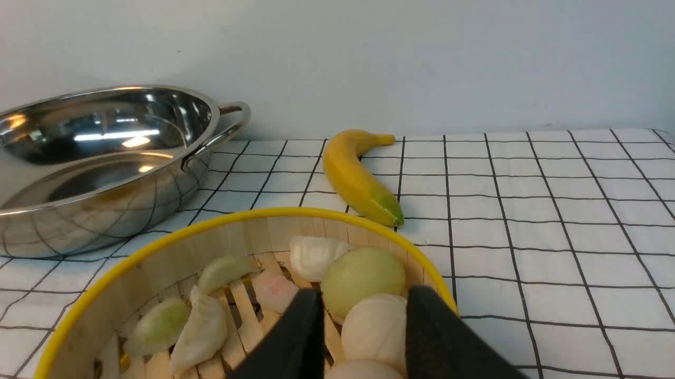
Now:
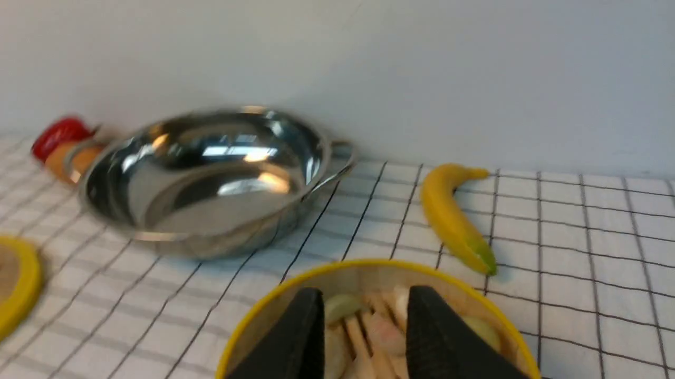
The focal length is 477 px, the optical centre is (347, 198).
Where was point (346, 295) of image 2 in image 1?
[231, 257]
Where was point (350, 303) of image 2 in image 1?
[235, 266]
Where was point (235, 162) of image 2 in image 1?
[113, 150]
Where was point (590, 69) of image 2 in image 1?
[478, 16]
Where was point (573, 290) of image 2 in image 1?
[484, 230]
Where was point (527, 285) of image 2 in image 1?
[437, 232]
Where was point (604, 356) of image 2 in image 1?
[523, 285]
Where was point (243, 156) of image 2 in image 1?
[122, 140]
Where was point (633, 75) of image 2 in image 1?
[520, 19]
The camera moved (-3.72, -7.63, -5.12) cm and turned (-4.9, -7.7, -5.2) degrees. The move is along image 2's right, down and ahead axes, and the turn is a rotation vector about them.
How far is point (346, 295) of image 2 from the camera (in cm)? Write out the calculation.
Same point in image 1: (231, 257)
Lens distortion: small
Without the rotation = (231, 257) rotated by (4.9, 7.7, 5.2) degrees = (295, 207)
Parallax in y = 207 - 295 = -88 px
Pixels from centre = 207 - 198 = 9 px
Depth = (focal length * move down - pixels from centre * move ahead) / parallax = (477 * (-7.63) - 9 * (-5.12)) / (-88) = (-3639.51 - (-46.08)) / (-88) = -3593.43 / (-88) = 40.8 cm
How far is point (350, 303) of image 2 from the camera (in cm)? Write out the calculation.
Same point in image 1: (235, 266)
Lens distortion: small
Without the rotation = (235, 266) rotated by (4.9, 7.7, 5.2) degrees = (298, 216)
Parallax in y = 216 - 303 = -87 px
Pixels from centre = 216 - 198 = 18 px
Depth = (focal length * move down - pixels from centre * move ahead) / parallax = (477 * (-7.63) - 18 * (-5.12)) / (-87) = (-3639.51 - (-92.16)) / (-87) = -3547.35 / (-87) = 40.8 cm
